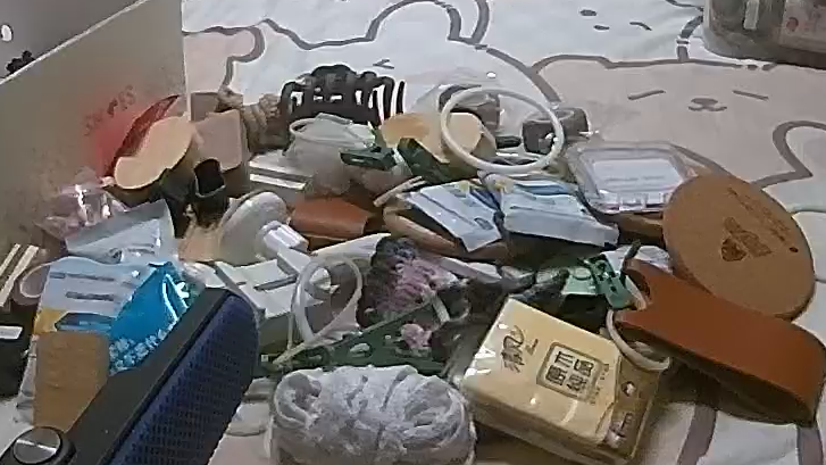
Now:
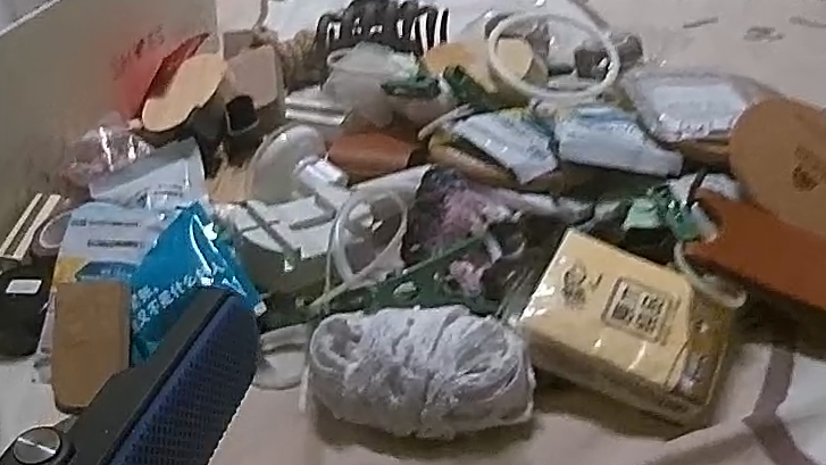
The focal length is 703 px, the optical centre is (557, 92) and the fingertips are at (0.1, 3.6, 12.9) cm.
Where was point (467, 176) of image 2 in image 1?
[418, 245]
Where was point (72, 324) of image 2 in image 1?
[52, 370]
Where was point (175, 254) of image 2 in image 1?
[149, 309]
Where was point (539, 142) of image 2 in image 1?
[485, 213]
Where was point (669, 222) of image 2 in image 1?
[604, 291]
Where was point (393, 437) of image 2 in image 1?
out of view
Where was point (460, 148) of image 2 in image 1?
[412, 217]
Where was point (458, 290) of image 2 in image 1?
[408, 351]
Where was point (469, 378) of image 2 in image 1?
[417, 429]
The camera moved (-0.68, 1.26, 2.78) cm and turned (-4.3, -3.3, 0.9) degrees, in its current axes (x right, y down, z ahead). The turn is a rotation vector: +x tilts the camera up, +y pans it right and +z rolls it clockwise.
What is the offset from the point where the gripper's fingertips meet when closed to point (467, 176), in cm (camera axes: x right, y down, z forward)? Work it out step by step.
Match in image 1: (418, 245)
Lens distortion: too large to triangulate
Estimated depth ≈ 34.8 cm
Right of the camera = (x - centre x) · depth / focal length = (467 - 557) · 34.8 / 703 = -4.5 cm
Down from the camera = (y - centre y) · depth / focal length = (176 - 92) · 34.8 / 703 = 4.2 cm
From the fingertips = (right, down, depth) - fingertips = (-4.5, 4.2, 34.8) - (0.1, 3.6, 12.9) = (-4.6, 0.6, 21.9) cm
Between the fingers? no
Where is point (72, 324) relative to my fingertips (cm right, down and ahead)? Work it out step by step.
Match in image 1: (52, 370)
Lens distortion: too large to triangulate
Estimated depth ≈ 23.2 cm
Right of the camera ≈ -20.4 cm
Down from the camera ≈ 9.7 cm
From the fingertips = (right, down, depth) - fingertips = (-20.4, 9.7, 23.2) - (0.1, 3.6, 12.9) = (-20.5, 6.1, 10.3) cm
Between the fingers? no
